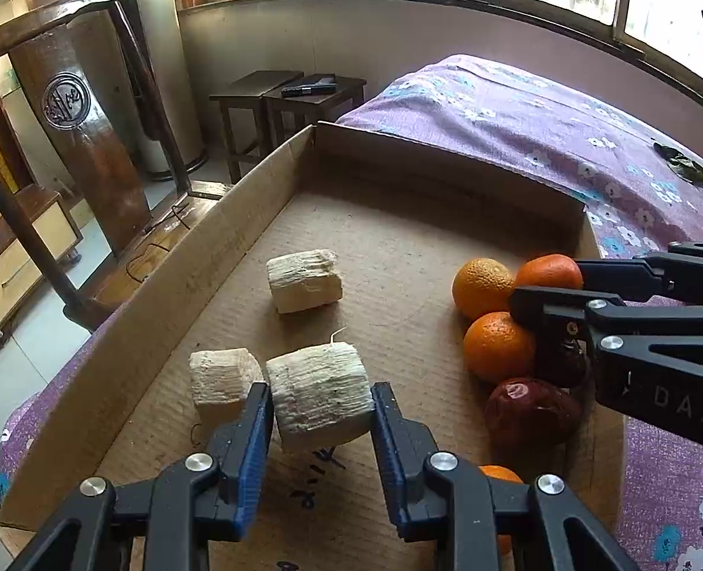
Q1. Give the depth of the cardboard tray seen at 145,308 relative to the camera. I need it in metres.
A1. 0.140 m

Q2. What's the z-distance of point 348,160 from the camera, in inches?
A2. 9.6 in

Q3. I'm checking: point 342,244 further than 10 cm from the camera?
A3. yep

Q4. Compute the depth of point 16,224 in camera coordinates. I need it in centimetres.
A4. 36.1 cm

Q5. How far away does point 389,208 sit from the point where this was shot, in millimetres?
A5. 236 mm

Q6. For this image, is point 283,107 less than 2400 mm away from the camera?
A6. yep

